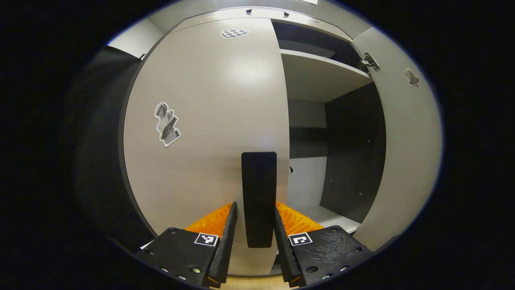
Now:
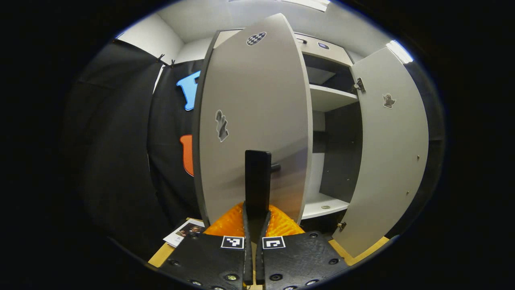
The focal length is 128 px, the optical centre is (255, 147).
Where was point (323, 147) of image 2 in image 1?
[325, 149]
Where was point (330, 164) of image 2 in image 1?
[334, 171]
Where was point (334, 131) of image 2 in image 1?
[339, 127]
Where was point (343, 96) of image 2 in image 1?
[351, 73]
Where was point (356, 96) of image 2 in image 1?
[368, 74]
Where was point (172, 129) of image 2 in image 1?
hidden
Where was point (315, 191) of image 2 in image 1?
[315, 205]
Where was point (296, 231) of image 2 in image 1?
on the gripper
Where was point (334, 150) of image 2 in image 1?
[341, 152]
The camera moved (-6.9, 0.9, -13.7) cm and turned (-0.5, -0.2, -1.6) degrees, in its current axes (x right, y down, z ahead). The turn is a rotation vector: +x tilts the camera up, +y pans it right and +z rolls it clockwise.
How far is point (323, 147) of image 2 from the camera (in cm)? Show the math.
Match in image 1: (325, 149)
Lens distortion: too large to triangulate
Estimated depth ≈ 55.3 cm
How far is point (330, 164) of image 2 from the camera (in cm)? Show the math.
Match in image 1: (334, 171)
Lens distortion: too large to triangulate
Estimated depth ≈ 50.2 cm
